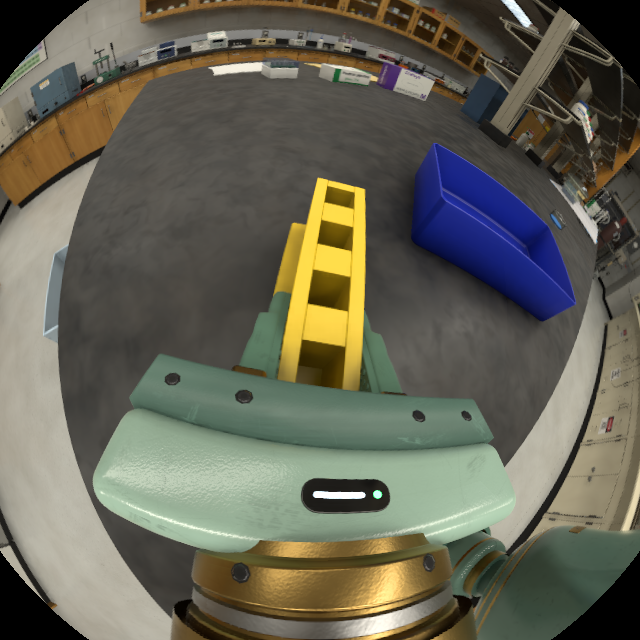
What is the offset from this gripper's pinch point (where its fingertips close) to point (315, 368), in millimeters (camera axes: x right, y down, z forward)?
(-2, 37, 3)

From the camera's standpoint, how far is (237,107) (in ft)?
1.085

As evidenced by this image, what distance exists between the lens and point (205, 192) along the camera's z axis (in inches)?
8.65

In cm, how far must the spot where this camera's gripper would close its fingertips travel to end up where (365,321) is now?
3.4

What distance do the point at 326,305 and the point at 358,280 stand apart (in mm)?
38

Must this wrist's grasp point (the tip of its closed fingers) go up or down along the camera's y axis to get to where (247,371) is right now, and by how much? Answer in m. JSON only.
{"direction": "down", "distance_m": 0.022}

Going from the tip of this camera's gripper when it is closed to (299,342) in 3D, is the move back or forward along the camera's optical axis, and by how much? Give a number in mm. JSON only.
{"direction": "back", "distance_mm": 50}

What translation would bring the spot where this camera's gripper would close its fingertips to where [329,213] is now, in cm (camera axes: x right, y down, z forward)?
(0.7, -6.1, -1.5)

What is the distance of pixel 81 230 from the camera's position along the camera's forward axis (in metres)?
0.174

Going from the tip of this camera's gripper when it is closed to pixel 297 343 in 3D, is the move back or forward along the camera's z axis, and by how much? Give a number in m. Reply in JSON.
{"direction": "back", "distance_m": 0.050}

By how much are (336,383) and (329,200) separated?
5.13 inches

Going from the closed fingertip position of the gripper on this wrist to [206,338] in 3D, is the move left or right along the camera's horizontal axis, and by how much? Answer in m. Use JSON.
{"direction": "left", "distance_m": 0.084}

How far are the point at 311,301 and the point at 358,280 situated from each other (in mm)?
40

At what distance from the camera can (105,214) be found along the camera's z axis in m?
0.188

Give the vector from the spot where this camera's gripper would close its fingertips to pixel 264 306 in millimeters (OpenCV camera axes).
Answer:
(-42, -6, 30)

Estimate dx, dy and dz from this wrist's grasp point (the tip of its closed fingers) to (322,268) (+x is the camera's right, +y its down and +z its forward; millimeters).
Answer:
(3, -22, -32)

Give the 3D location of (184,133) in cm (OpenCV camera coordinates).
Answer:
(-23.1, -31.8, 27.0)

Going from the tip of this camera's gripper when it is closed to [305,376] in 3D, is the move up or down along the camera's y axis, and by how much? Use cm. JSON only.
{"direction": "down", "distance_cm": 4.2}

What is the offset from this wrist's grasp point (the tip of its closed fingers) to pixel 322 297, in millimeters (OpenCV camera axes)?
(3, -9, -7)

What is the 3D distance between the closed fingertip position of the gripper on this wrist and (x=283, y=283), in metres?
0.041
